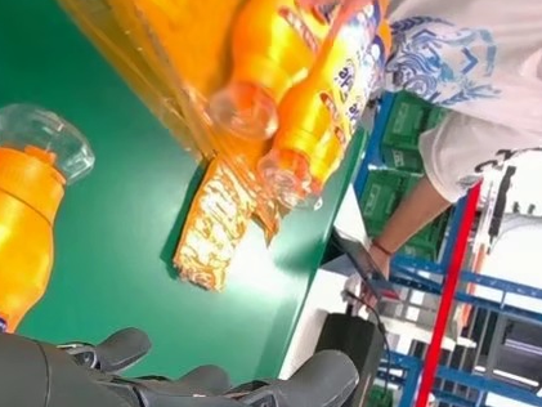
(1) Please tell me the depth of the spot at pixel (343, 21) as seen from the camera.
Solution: The spot at pixel (343, 21) sits about 65.7 cm away.
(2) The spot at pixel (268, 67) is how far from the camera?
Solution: Somewhere near 55.6 cm.
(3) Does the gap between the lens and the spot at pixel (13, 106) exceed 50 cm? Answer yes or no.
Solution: no
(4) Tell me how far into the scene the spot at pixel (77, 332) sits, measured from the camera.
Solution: 44.2 cm, roughly.
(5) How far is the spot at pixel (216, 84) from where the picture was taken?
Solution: Maybe 54.9 cm.
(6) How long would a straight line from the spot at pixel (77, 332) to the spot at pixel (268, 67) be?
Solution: approx 30.9 cm
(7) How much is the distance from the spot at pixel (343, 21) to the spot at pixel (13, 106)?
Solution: About 42.4 cm apart.
